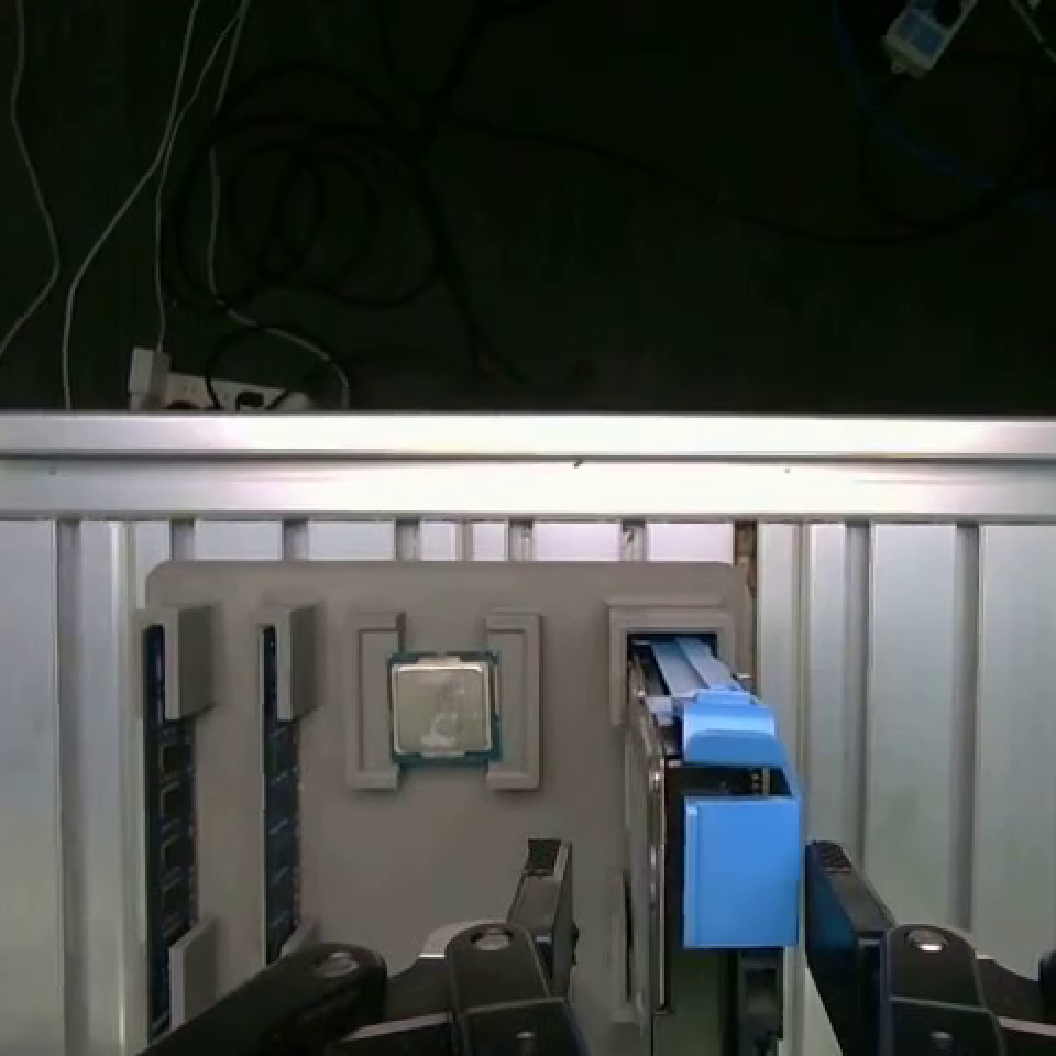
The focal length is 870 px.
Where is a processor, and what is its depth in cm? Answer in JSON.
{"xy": [445, 709], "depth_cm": 28.8}
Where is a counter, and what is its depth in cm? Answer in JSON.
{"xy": [1037, 729], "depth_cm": 31.3}
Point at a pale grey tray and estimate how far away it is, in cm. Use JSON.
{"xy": [555, 606], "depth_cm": 29.9}
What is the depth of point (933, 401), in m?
1.140
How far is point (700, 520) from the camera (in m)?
0.309
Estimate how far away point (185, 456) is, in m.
0.304
